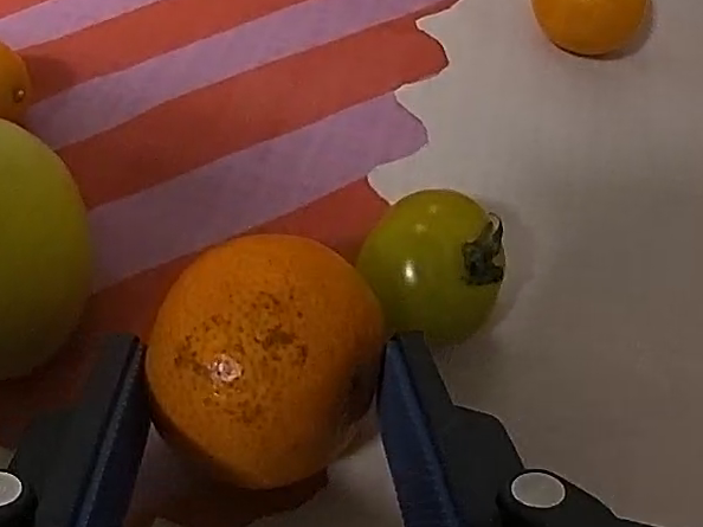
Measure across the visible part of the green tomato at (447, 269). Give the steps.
True size ≈ 2.7 cm
Edge pixels: (364, 243), (502, 286)
Apparent size = √((502 − 364)² + (286 − 243)²) = 145 px
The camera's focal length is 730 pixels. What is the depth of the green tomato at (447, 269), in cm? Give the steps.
Distance from the camera = focal length × true size ÷ apparent size = 730 × 2.7 ÷ 145 = 13.6 cm
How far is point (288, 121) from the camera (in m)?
0.178
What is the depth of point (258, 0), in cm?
20.8
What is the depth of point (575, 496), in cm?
7.3
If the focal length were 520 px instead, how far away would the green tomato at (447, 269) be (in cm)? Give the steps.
Distance from the camera = focal length × true size ÷ apparent size = 520 × 2.7 ÷ 145 = 9.7 cm
